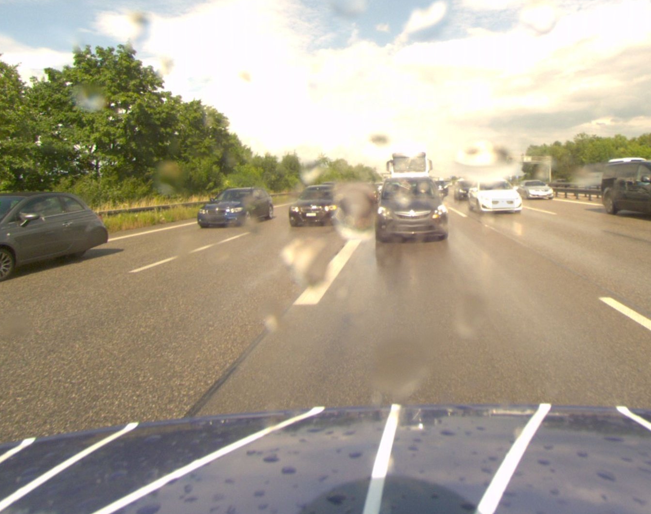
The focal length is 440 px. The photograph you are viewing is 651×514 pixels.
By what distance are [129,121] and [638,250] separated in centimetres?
2190

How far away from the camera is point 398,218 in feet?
33.2

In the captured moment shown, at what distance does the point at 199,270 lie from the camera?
363 inches

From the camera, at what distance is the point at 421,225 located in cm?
1055

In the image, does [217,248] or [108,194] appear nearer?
[217,248]

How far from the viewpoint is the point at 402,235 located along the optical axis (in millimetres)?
10043

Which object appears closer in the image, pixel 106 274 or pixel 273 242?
pixel 106 274

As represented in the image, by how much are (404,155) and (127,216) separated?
16.6 m

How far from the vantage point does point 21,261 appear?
890 cm

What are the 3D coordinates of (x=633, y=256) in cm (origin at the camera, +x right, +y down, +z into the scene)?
(608, 4, 790)

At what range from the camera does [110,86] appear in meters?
22.5

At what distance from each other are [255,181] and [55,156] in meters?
17.9

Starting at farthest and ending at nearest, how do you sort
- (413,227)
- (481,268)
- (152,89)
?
(152,89) > (413,227) > (481,268)

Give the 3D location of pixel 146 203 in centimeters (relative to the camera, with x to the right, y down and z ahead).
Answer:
(-878, -288, 2397)

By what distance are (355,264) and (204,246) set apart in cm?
534

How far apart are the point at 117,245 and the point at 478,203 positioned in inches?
514

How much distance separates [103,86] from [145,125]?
4.20 m

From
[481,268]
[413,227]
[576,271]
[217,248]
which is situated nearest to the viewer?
[576,271]

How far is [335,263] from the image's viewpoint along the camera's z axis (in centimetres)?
901

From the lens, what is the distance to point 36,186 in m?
24.6

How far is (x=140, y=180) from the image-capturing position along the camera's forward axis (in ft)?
78.9

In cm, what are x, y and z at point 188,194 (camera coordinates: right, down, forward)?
(-796, -390, 2802)

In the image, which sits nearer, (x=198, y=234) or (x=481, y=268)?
(x=481, y=268)
